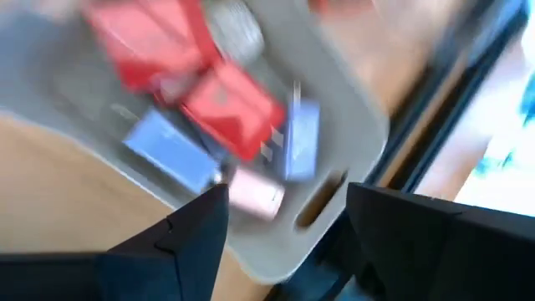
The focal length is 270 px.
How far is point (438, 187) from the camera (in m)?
0.33
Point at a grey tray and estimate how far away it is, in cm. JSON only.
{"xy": [351, 109], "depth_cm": 20.1}
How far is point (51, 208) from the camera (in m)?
0.18
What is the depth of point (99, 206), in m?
0.19
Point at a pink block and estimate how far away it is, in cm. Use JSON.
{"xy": [254, 194], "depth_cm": 19.5}
